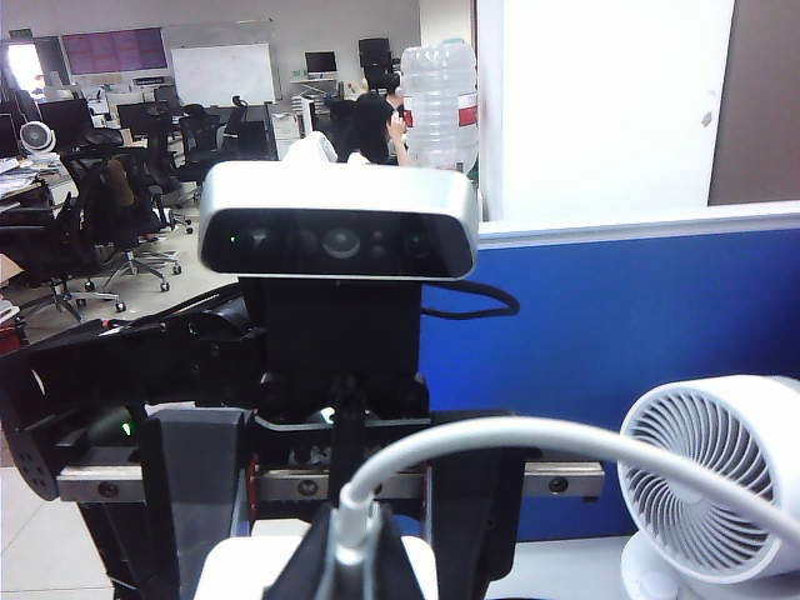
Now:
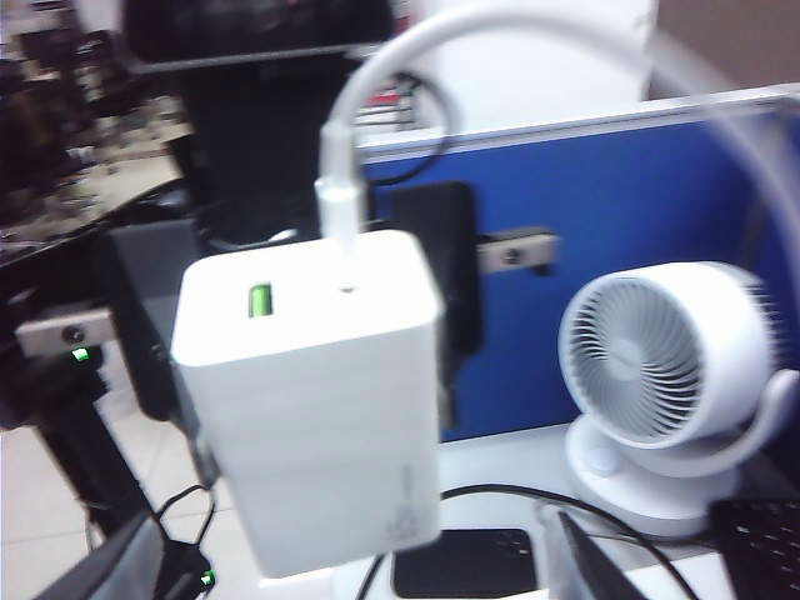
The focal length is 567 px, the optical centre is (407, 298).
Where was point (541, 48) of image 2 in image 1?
[607, 134]
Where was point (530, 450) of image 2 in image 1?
[581, 564]
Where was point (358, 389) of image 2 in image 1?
out of view
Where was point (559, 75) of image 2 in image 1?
[624, 161]
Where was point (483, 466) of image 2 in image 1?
[527, 578]
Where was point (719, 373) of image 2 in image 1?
[793, 507]
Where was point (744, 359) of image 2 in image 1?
out of view
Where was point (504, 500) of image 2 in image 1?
out of view
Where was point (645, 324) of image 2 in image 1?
[711, 442]
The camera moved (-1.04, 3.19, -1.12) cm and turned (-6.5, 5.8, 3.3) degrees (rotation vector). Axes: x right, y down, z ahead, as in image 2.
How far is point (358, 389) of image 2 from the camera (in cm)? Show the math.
Same point in image 1: out of view, so can't triangulate
Depth by eye ≈ 10.5 cm
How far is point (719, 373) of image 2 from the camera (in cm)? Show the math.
Same point in image 1: (793, 507)
Lens distortion: small
With the camera's turn undone = (793, 507) rotated by (6.5, -5.8, -3.3) degrees = (712, 408)
Shift in y = 408 - 373 = 35 px
Pixels from centre = 408 - 298 = 110 px
Depth = (focal length · move down - pixels from centre · move ahead) / shift = (567 · 3.19 - 110 · (-1.12)) / 35 = (1808.73 - (-123.2)) / 35 = 1931.93 / 35 = 55.2 cm
